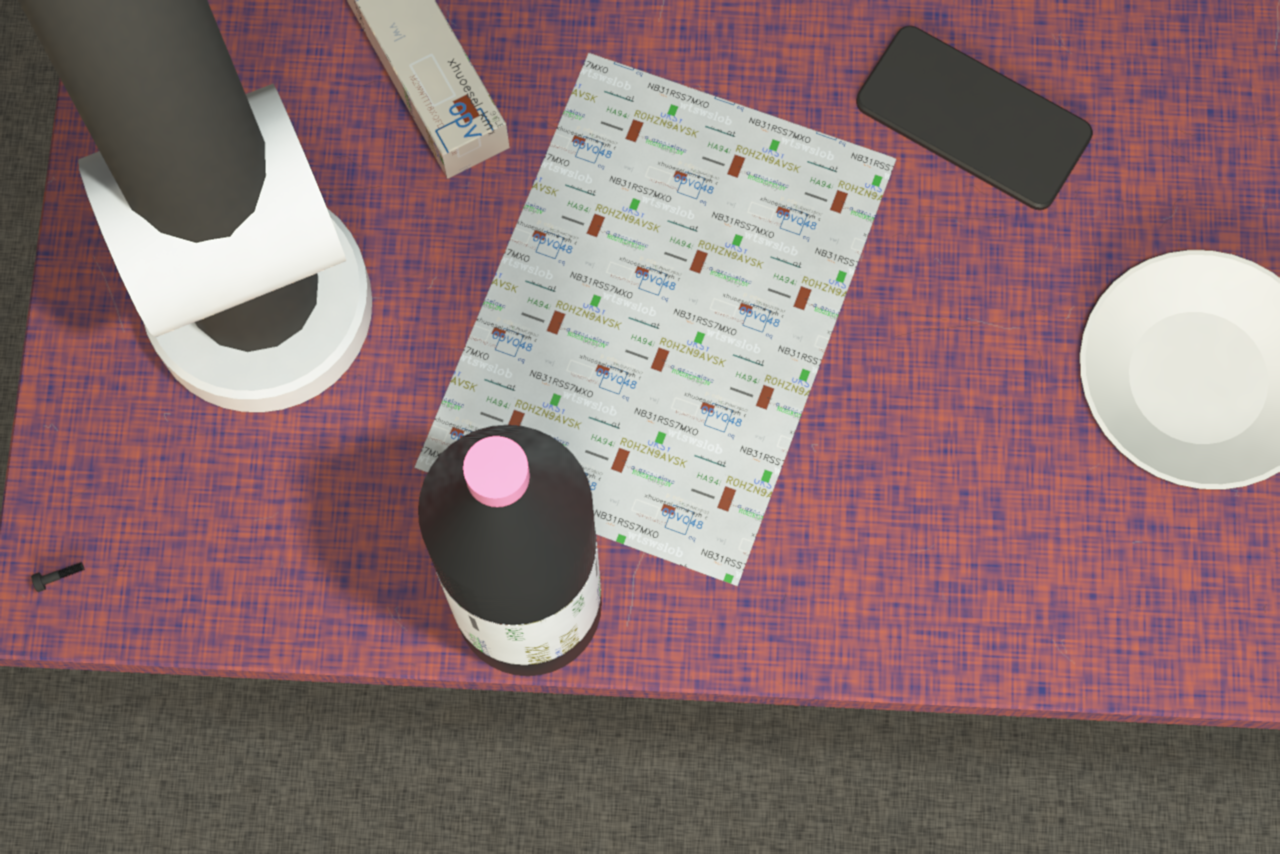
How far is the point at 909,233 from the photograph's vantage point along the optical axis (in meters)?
1.40

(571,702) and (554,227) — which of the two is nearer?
(554,227)

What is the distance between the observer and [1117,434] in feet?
4.41

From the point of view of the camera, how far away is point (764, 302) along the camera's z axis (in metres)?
1.39

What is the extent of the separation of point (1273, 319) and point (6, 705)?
1251 millimetres

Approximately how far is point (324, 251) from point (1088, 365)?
0.47 meters

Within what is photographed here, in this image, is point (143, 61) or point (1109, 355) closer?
point (143, 61)

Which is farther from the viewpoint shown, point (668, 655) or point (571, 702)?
point (571, 702)

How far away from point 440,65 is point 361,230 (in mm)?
115

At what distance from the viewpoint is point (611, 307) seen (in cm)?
138.9

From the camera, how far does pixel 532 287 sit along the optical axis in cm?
139.3

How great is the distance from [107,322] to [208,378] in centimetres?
9.3

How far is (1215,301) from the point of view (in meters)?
1.38

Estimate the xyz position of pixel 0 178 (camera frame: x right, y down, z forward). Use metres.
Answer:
(-0.640, -0.249, 2.224)

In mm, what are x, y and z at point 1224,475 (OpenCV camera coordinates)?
(352, 29, 1339)

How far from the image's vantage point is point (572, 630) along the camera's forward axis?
1.25 metres

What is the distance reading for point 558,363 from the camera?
1.38 m
